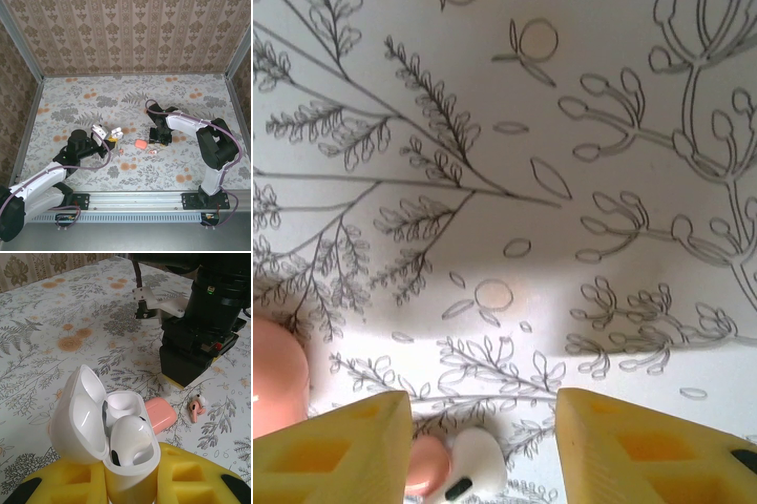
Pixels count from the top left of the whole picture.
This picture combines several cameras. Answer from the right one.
| gripper tip distance to the pink-and-white earbud seen at (460, 475) (m) | 0.036 |
